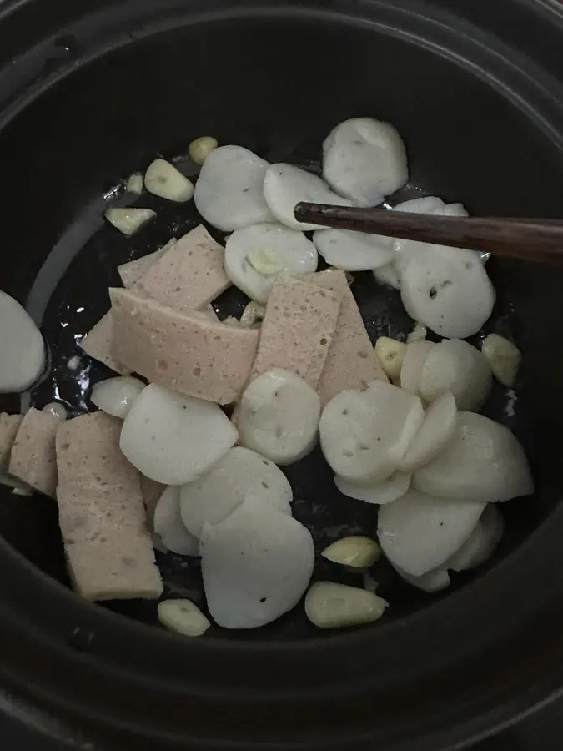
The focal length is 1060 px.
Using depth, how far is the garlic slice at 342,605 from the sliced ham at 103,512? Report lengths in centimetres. ~7.7 cm
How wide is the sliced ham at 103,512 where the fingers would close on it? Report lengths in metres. ~0.026 m
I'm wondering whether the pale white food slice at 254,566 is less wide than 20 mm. no
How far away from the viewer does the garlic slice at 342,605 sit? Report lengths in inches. ~12.3 in
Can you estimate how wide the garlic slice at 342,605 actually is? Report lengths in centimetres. ~1.3 cm
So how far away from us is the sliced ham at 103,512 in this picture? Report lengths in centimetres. ~32.2 cm
